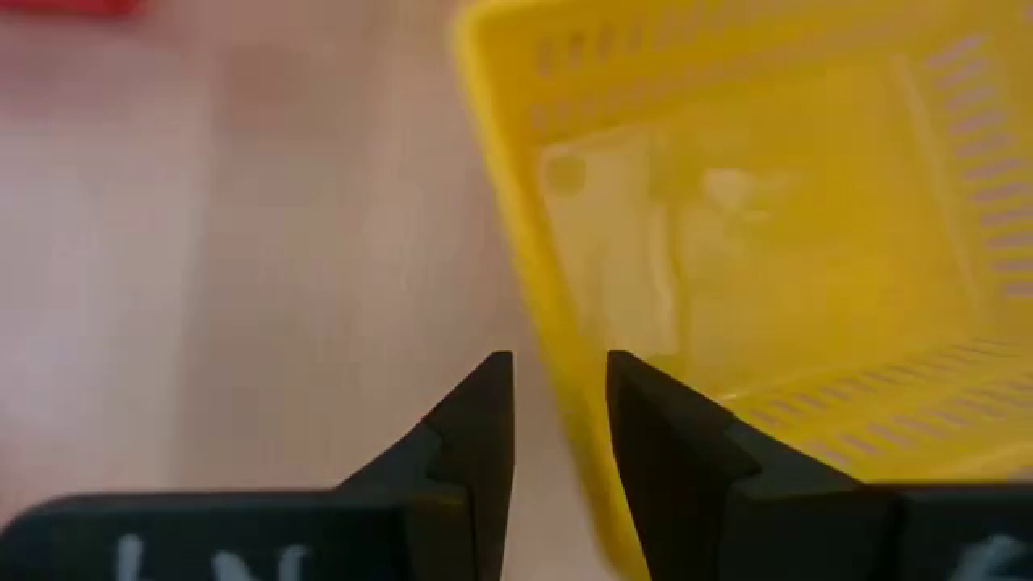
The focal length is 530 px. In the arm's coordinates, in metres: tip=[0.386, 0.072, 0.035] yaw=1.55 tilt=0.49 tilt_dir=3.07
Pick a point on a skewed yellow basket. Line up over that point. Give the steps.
Skewed yellow basket: at (759, 152)
Spot straight below the gripper: (550, 376)
Error right in the picture ≈ 0.062 m
Error up in the picture ≈ 0.064 m
Picture right, in the arm's axes = (cos(yaw), sin(yaw)) = (cos(1.55), sin(1.55)) = (0.021, 1.000)
Picture up, in the arm's axes = (-sin(yaw), cos(yaw)) = (-1.000, 0.021)
Move = error right * picture right + error up * picture up = 0.062 * (0.021, 1.000) + 0.064 * (-1.000, 0.021) = (-0.063, 0.063) m
Target = tip + move = (0.386, 0.072) + (-0.063, 0.063) = (0.323, 0.135) m
Distance to move = sqrt((-0.063)^2 + 0.063^2) = 0.089 m
Lined up before the move (within 0.02 m)? 0.089 >= 0.02, so no
